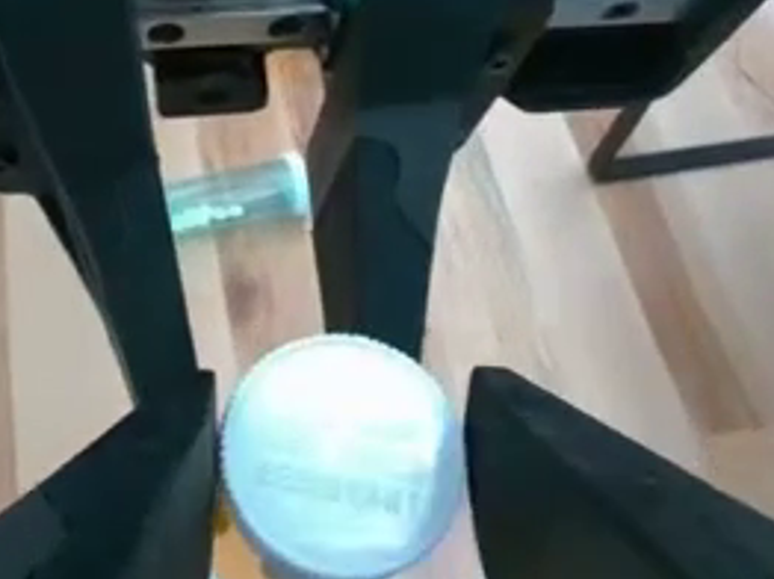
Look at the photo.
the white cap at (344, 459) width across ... 2.5 cm
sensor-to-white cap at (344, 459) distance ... 9.6 cm
